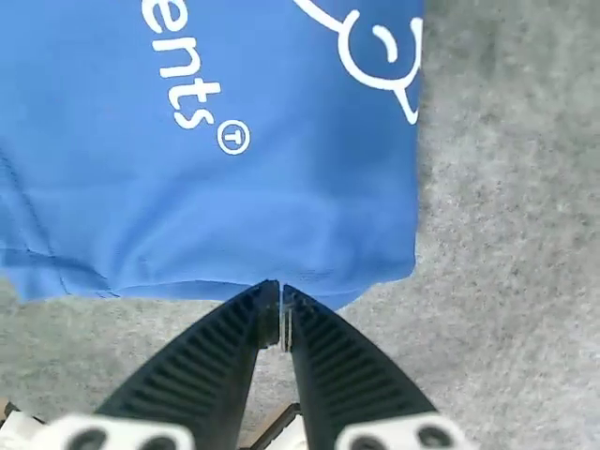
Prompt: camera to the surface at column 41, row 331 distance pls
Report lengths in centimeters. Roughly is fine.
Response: 23

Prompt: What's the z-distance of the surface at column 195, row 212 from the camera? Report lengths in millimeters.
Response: 167

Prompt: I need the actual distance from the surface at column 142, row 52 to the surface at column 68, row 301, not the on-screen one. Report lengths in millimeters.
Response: 139

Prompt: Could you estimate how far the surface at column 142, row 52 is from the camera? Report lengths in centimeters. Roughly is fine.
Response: 15

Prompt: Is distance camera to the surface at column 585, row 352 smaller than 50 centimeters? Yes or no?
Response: Yes

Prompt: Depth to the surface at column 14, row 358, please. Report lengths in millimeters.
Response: 241

